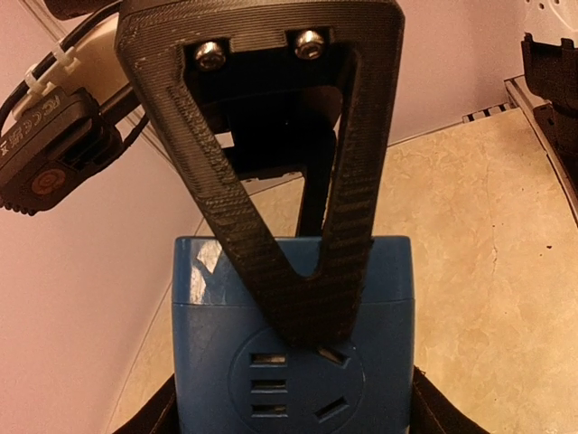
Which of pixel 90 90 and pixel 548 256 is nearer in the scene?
pixel 90 90

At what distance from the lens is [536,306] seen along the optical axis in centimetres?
21.8

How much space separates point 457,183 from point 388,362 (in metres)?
0.37

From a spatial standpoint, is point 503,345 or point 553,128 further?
point 553,128

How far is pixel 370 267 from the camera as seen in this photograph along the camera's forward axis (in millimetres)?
69

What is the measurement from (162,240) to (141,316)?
0.18 meters

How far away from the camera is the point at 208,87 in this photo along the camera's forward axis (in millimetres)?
65

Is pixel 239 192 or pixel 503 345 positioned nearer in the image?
pixel 239 192

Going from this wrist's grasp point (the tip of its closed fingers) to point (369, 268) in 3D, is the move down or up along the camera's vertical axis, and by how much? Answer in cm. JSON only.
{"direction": "up", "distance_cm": 3.9}

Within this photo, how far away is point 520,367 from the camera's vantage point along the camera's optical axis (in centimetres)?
19.6

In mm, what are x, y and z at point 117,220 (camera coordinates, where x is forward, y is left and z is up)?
(616, 367, -6)

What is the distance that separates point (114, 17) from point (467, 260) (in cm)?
34.5

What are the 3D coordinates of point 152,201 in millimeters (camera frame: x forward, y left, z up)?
(696, 320, 38)

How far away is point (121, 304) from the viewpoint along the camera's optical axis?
580mm

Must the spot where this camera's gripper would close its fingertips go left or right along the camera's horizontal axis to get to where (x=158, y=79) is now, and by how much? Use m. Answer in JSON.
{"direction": "left", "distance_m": 0.027}

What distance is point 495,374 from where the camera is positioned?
207 mm

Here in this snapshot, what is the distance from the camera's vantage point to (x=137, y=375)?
495 mm

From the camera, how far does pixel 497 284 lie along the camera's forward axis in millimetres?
259

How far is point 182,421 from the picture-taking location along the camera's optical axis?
62mm

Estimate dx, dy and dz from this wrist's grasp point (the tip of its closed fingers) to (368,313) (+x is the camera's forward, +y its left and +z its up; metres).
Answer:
(-0.028, -0.016, 0.030)

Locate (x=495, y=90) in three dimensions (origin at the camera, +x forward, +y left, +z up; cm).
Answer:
(45.0, -36.1, 22.2)

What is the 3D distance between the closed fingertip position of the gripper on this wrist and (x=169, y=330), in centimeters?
51.5

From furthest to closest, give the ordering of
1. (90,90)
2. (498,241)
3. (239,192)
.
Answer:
(498,241)
(90,90)
(239,192)

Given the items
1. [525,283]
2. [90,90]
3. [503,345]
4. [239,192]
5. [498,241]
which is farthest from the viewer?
[498,241]

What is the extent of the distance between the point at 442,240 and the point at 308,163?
279 millimetres

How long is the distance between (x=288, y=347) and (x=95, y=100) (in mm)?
103

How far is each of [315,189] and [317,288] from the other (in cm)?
5.8
